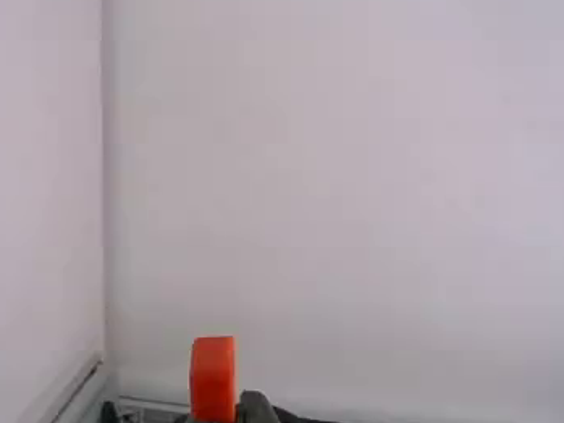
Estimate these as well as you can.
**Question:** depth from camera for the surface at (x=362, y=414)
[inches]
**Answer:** Approximately 39.2 in.

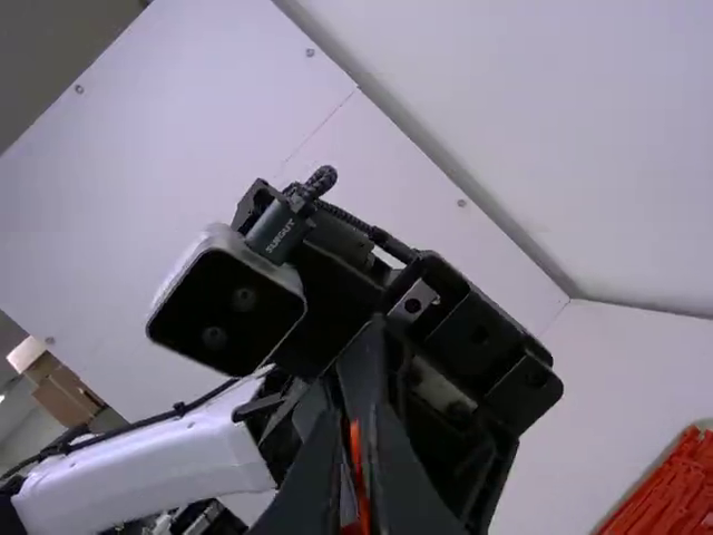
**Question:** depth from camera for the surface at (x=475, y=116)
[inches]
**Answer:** Approximately 27.2 in.

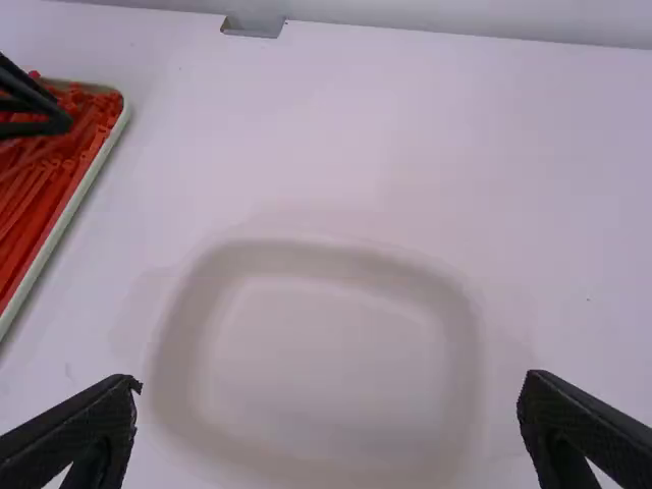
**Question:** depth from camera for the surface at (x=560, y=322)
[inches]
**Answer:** Approximately 10.3 in.

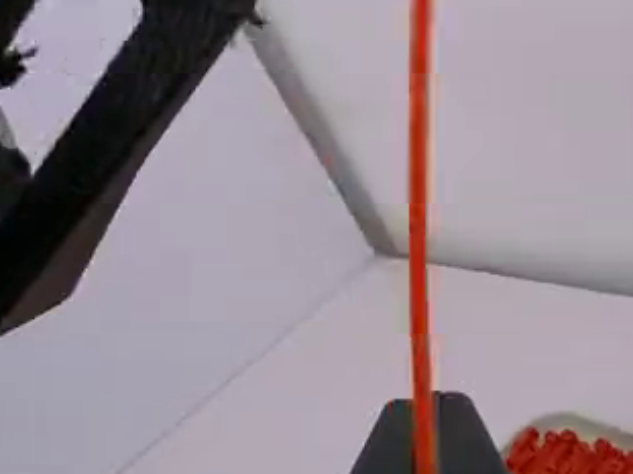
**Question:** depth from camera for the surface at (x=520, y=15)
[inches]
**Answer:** Approximately 22.4 in.

